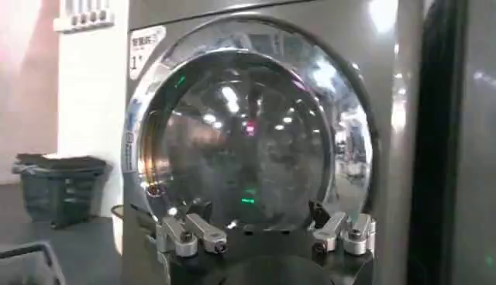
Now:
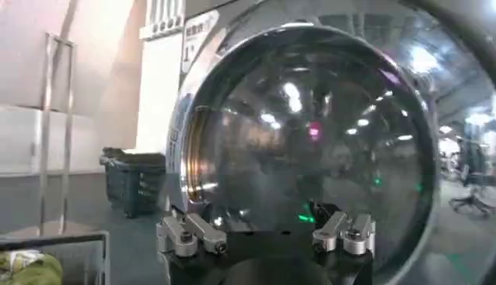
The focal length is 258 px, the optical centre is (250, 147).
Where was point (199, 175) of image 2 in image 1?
[155, 171]
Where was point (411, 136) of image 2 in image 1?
[319, 130]
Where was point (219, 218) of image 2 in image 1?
[173, 208]
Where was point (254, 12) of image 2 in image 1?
[199, 34]
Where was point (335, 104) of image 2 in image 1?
[265, 105]
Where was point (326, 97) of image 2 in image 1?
[258, 101]
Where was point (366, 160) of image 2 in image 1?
[291, 150]
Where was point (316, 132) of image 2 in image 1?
[252, 128]
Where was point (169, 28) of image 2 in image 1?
[92, 22]
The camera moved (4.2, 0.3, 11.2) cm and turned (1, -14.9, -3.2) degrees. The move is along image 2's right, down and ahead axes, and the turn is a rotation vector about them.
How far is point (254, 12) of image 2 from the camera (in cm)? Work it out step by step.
Match in image 1: (199, 34)
Lens distortion: small
Without the rotation = (199, 34) rotated by (-1, 14.9, 3.2) degrees = (273, 40)
Shift in y = 40 − 12 = 28 px
Pixels from centre = 40 − 147 = -107 px
Depth = (focal length × move down − pixels from centre × move ahead) / shift = (258 × 0.3 − (-107) × 11.2) / 28 = (77.4 − (-1198.4)) / 28 = 1275.8 / 28 = 45.6 cm
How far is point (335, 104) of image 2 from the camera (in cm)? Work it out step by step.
Match in image 1: (265, 105)
Lens distortion: small
Without the rotation = (265, 105) rotated by (-1, 14.9, 3.2) degrees = (337, 110)
Shift in y = 110 − 104 = 6 px, too small to triangulate
Depth by eye ≈ 42.0 cm
